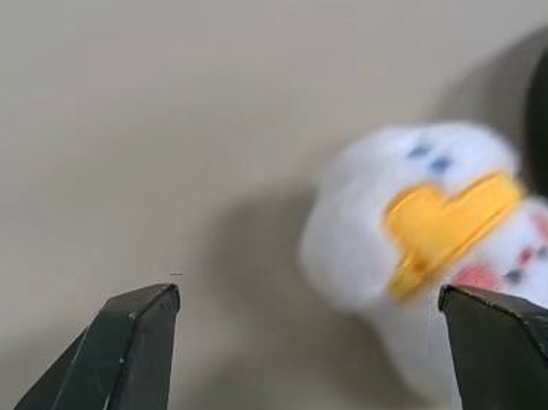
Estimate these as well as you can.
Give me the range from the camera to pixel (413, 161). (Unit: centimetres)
Its depth is about 13 centimetres.
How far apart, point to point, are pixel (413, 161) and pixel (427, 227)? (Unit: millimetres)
Around 17 millimetres.
